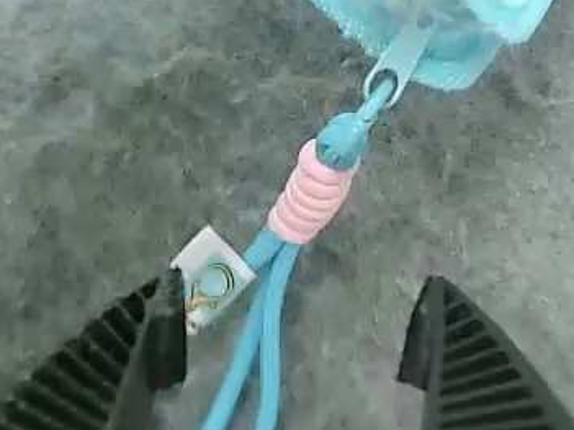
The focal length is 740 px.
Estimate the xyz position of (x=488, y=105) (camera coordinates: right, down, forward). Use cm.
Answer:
(7.2, -4.0, 26.9)

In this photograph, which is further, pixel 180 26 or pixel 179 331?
pixel 180 26

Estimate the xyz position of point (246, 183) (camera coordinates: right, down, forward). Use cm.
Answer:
(-1.3, -1.0, 24.0)

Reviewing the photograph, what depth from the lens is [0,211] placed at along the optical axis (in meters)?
0.221

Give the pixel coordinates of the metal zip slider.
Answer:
(385, 80)

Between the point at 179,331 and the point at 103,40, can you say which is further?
the point at 103,40

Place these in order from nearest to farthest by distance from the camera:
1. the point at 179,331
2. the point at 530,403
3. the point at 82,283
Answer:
1. the point at 530,403
2. the point at 179,331
3. the point at 82,283

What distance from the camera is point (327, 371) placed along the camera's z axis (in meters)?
0.229

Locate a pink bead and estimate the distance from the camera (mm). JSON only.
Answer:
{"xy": [311, 195], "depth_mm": 194}

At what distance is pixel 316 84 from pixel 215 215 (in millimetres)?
60

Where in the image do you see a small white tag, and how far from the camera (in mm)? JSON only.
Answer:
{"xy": [213, 277], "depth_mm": 226}

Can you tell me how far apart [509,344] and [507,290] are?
142 millimetres

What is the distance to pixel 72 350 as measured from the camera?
110 millimetres

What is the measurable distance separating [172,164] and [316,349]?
7.4cm

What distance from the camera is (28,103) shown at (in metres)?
0.231

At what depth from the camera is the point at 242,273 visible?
0.751 ft

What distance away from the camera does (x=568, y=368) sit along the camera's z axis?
0.248 metres

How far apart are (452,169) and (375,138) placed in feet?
0.095

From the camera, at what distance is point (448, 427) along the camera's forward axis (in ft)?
0.318

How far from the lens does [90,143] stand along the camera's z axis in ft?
0.763
